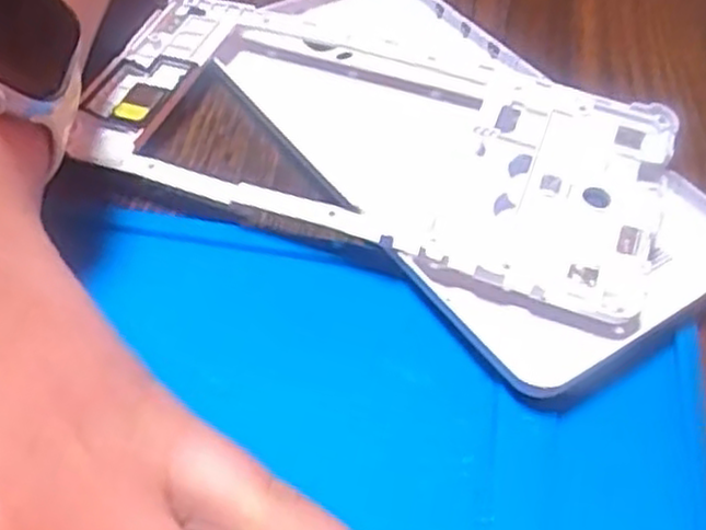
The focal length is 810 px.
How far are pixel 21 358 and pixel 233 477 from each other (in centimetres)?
3.9

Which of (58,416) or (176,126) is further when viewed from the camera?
(176,126)

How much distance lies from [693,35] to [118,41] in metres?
0.175

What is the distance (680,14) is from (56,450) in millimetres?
227

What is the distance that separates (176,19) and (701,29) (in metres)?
0.164

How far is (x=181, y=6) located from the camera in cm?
23.1

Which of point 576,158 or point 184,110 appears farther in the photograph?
point 184,110

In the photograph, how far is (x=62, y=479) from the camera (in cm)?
11.8

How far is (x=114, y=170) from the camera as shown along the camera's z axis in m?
0.192

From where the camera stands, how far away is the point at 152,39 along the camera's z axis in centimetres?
22.2

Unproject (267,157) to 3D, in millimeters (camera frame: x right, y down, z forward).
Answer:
(-22, -28, 206)

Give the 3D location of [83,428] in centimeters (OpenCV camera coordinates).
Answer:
(-4.2, 2.5, 12.5)

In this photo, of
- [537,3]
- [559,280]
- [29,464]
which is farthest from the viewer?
[537,3]

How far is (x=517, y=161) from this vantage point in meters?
0.197

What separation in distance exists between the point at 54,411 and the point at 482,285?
0.089m

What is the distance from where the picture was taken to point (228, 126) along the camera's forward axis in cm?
21.3

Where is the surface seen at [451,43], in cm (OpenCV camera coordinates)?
(3.0, -6.7, 24.2)

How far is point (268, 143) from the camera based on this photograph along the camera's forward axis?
0.681ft

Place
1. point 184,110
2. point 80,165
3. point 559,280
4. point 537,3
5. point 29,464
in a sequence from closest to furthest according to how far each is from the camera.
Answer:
1. point 29,464
2. point 559,280
3. point 80,165
4. point 184,110
5. point 537,3

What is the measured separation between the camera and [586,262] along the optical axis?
0.174 meters

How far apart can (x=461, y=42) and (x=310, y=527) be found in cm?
15.8

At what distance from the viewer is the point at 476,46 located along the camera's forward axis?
0.767 feet

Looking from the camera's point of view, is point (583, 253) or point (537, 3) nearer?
point (583, 253)
